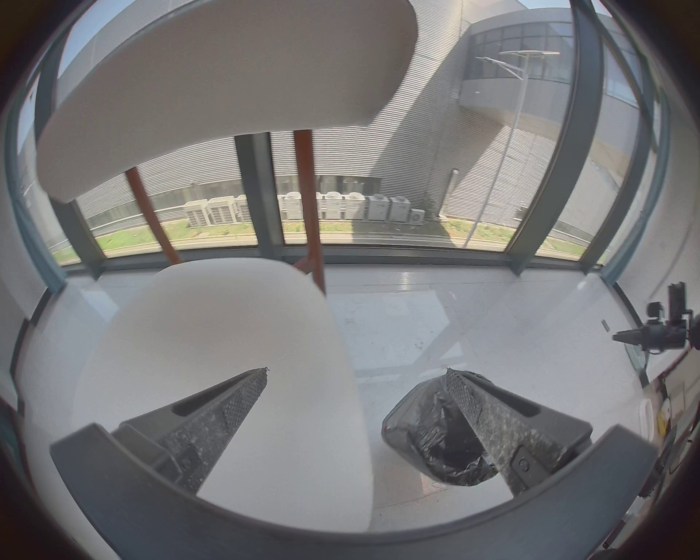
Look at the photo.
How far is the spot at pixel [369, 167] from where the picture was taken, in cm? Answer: ~66.8 centimetres.
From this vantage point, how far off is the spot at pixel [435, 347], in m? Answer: ~0.653 metres.
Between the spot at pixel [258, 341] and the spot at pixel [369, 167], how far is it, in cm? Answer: ~72.1 centimetres.
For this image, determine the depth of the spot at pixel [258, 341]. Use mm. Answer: ~179 millimetres.
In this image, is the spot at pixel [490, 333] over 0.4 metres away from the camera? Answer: Yes.
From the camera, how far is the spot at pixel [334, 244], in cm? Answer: ~90.6 centimetres.
